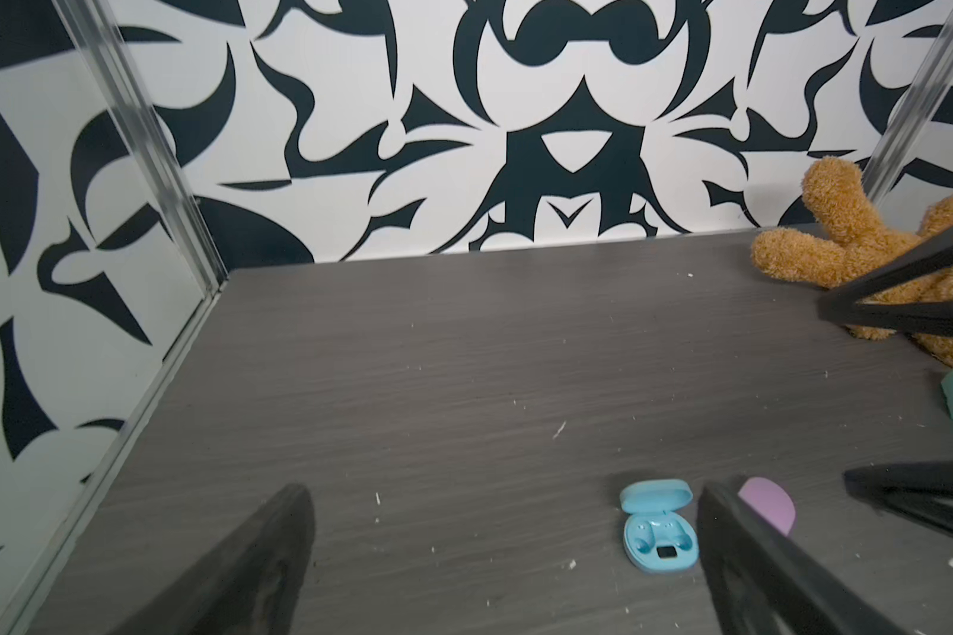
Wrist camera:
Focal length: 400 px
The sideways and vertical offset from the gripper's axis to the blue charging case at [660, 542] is 0.134 m right and 0.234 m down.
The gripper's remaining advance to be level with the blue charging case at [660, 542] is 0.136 m.
